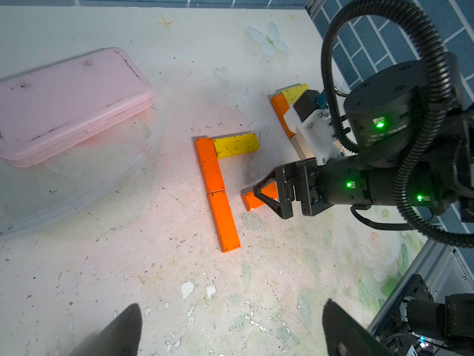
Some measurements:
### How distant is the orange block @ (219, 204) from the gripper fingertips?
Roughly 0.224 m.

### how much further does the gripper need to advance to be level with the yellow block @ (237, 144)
Roughly 0.291 m.

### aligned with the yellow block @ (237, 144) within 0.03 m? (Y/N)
Y.

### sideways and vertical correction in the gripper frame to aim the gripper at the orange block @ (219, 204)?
Left by 0.020 m, down by 0.072 m.

